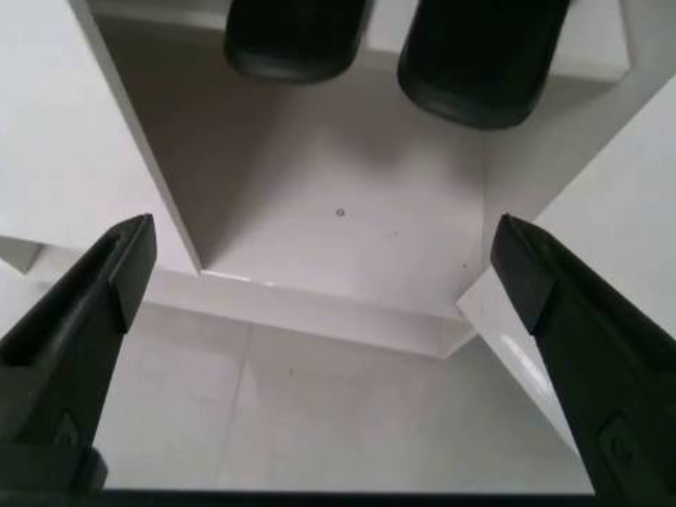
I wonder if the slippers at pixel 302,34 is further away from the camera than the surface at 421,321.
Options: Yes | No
No
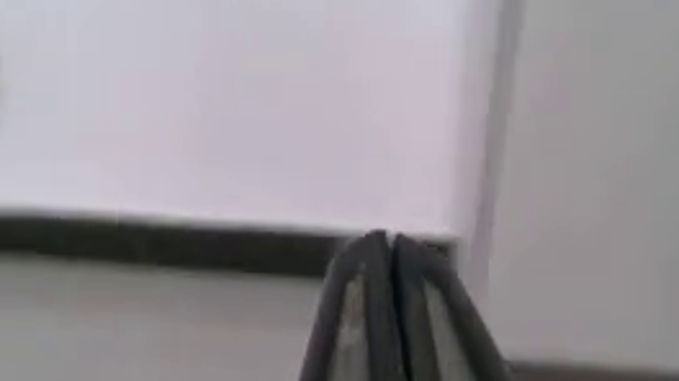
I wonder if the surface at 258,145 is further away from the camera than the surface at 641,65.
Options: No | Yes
Yes
